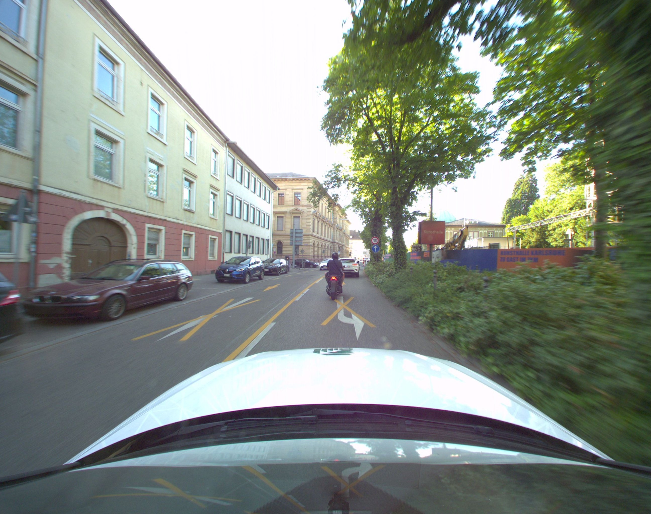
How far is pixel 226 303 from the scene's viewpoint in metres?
8.40

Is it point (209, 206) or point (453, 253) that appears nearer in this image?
point (453, 253)

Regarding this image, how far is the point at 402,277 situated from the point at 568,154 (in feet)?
21.9

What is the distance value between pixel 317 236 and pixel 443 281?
42.2m

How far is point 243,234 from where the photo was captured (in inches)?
991

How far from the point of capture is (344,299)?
8662 millimetres

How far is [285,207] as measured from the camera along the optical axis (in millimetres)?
47070

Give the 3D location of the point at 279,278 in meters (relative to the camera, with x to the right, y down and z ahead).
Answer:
(-3.89, 1.75, 18.91)

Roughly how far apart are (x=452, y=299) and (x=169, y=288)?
335 inches

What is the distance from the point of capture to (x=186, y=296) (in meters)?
9.08

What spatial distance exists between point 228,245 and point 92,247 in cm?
1239

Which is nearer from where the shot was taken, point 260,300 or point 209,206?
point 260,300

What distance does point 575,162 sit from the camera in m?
2.41

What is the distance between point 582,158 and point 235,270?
14238mm

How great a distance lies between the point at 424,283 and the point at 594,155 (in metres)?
6.33

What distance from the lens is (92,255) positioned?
391 inches

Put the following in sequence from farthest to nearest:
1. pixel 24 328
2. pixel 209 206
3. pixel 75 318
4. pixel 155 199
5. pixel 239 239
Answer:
pixel 239 239 > pixel 209 206 > pixel 155 199 > pixel 75 318 > pixel 24 328

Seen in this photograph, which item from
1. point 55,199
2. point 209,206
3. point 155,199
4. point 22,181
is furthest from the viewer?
point 209,206

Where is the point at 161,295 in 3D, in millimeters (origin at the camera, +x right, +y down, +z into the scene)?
(-5307, 1254, 7674)

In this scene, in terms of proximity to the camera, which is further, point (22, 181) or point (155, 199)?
point (155, 199)

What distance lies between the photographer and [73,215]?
8935 millimetres

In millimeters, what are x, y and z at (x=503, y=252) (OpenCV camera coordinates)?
(8850, -164, 12453)

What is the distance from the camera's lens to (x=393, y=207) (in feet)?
36.2
